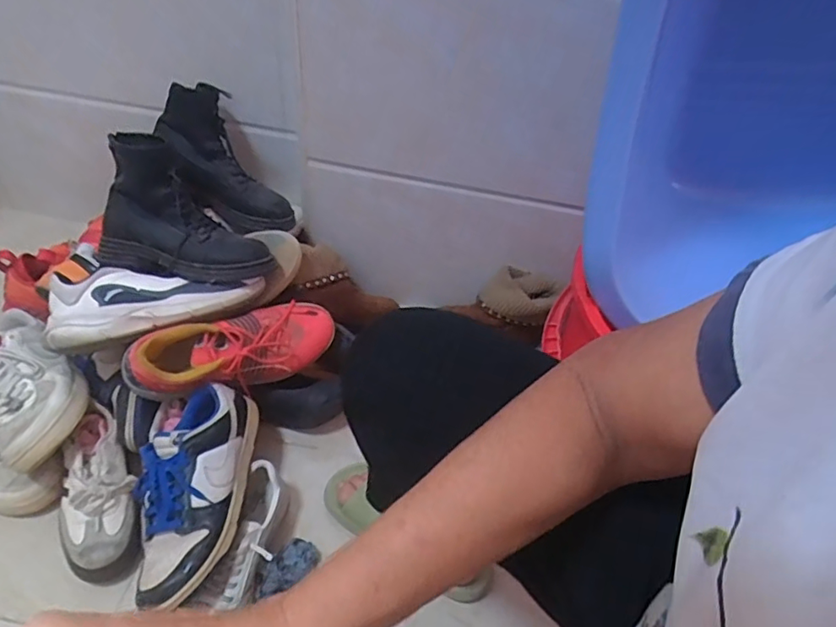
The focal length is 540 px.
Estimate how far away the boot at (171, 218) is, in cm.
75.1
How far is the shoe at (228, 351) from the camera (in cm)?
76.4
